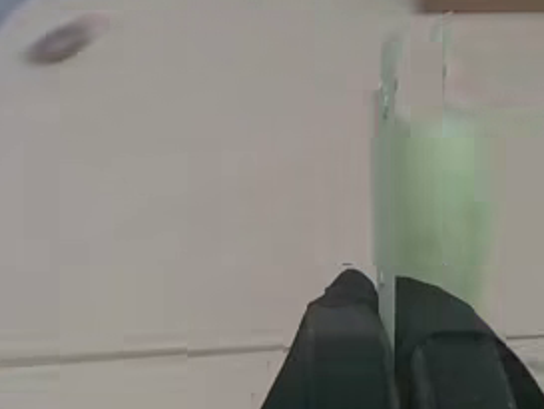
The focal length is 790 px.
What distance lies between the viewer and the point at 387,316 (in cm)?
8.4

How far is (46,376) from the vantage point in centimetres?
31.2

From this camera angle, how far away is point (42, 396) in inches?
11.94

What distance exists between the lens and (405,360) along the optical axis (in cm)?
7.3

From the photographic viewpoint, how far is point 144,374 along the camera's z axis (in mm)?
302

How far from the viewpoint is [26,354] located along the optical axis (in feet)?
1.064

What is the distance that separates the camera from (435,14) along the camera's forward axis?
0.485 meters

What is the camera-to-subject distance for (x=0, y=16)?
65.7cm

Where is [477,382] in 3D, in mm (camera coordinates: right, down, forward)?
(18, 16, 69)

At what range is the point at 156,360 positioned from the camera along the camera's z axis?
0.307 metres
